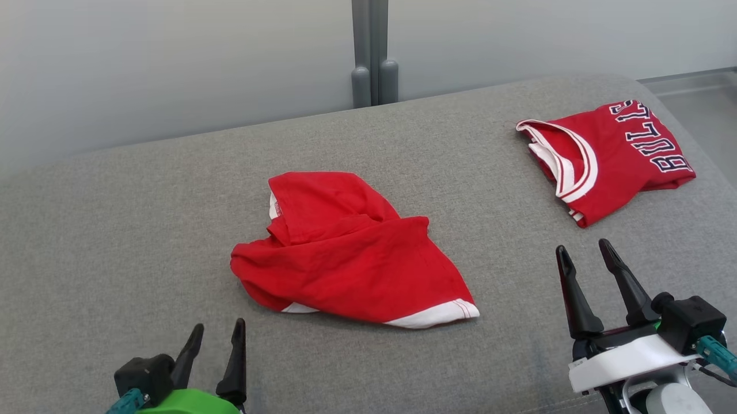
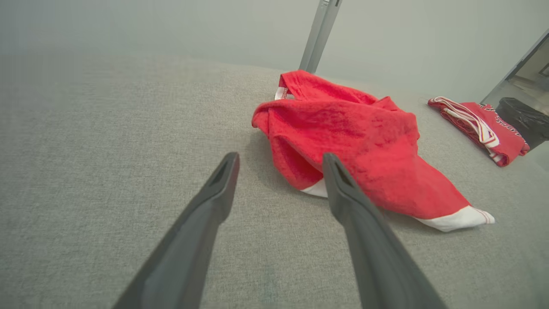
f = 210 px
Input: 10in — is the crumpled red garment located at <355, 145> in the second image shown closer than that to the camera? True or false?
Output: true
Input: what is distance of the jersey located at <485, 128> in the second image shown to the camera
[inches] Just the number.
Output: 15.2
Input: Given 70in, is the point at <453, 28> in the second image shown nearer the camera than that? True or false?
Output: true
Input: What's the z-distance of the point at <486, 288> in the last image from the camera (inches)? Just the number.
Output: 8.0
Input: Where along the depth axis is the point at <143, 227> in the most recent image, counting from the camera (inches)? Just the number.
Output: 6.3
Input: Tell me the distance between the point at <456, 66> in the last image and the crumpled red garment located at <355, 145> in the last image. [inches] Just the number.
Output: 41.4
